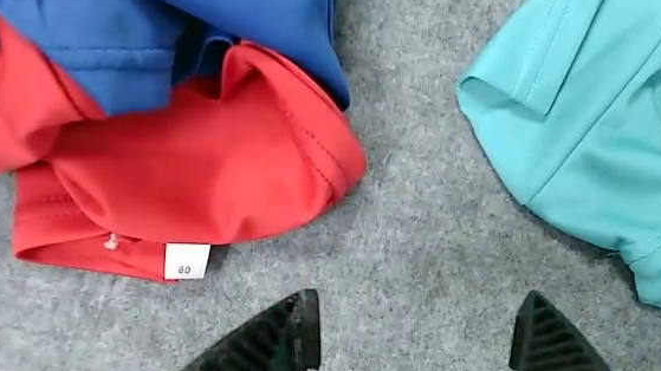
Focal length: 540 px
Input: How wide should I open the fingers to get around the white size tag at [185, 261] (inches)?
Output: 0.6
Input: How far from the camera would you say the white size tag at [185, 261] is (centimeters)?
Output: 20.2
